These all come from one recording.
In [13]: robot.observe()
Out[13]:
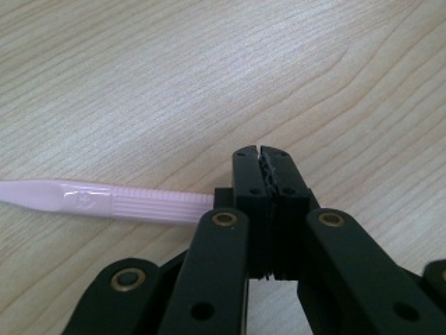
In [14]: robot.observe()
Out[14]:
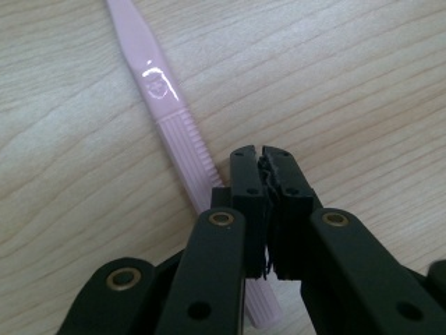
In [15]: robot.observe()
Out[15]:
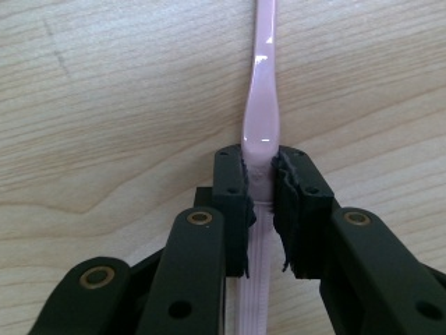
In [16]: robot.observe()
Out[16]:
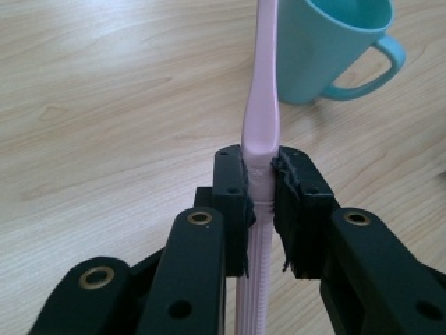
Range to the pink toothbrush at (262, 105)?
It's roughly 0.100 meters from the lens.

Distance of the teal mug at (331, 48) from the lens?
0.225 meters or so.

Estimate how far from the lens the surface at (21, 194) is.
0.205 meters from the camera.

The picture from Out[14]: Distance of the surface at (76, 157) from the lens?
About 0.103 meters from the camera.

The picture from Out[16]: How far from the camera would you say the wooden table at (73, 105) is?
It's roughly 0.241 meters from the lens.

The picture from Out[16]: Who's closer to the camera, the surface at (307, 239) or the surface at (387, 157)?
The surface at (307, 239) is the nearer one.

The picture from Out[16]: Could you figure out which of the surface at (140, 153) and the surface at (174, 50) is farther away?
It's the surface at (174, 50).

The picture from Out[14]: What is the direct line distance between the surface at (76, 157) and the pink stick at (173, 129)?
The distance is about 0.034 meters.

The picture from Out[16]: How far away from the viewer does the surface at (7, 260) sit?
That's 0.187 meters.

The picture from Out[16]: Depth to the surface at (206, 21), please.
That's 0.320 meters.

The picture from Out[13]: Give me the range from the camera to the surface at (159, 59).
It's about 0.119 meters away.

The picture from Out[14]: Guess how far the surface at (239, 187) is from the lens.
About 0.078 meters.

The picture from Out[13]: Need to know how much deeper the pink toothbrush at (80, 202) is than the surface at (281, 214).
Close to 0.036 meters.

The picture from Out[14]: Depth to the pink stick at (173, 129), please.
It's 0.105 meters away.

